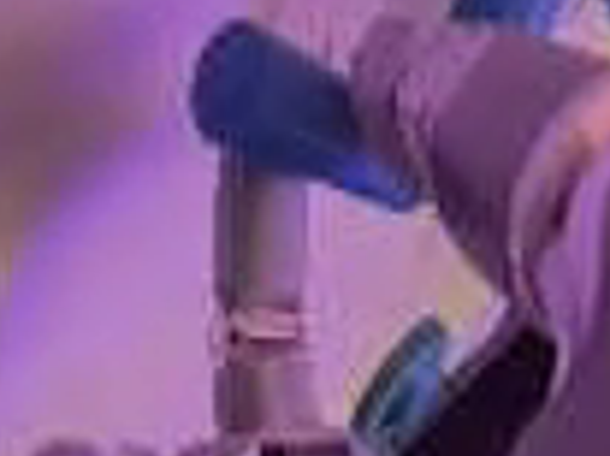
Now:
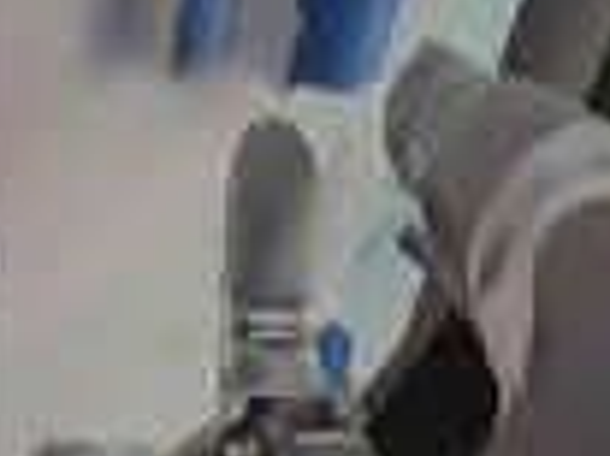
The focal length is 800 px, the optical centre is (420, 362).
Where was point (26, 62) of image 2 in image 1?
[176, 87]
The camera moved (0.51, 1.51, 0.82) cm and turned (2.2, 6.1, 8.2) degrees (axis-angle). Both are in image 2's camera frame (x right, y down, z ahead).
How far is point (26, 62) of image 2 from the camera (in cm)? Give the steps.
Same point in image 1: (176, 87)
Lens distortion: too large to triangulate
Depth ≈ 12.9 cm
